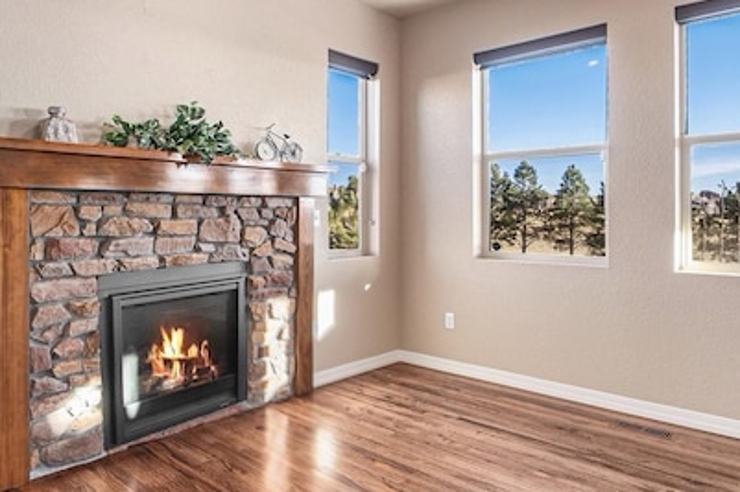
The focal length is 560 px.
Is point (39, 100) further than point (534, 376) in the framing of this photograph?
No

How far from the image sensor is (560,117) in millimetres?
4101

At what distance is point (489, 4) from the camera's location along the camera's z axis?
4206 millimetres

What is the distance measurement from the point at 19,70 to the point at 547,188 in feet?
11.3

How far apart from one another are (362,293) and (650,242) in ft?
6.46

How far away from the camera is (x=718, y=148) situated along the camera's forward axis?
3528 mm

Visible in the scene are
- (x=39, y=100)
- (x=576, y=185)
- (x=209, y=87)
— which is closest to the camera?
(x=39, y=100)

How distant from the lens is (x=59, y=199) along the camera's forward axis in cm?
253

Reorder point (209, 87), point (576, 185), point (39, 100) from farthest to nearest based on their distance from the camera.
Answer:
point (576, 185), point (209, 87), point (39, 100)

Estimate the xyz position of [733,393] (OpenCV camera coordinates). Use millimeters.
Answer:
(1971, 796, 3486)

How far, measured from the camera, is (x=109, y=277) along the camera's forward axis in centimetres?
276

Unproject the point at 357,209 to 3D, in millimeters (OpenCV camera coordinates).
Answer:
(-122, -304, 4537)

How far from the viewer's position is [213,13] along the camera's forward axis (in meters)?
3.24

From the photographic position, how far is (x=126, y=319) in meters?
2.88

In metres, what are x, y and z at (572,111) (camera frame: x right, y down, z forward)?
(1.37, -0.94, 4.04)

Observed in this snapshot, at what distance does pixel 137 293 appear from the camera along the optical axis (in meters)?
2.90

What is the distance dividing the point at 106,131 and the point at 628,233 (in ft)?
10.4

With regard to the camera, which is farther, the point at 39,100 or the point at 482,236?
the point at 482,236

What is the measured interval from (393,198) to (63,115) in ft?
9.19

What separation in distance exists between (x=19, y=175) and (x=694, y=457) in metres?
3.57

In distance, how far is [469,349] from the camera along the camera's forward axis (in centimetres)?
448

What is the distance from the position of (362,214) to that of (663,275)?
81.4 inches

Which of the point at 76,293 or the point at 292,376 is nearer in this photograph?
the point at 76,293
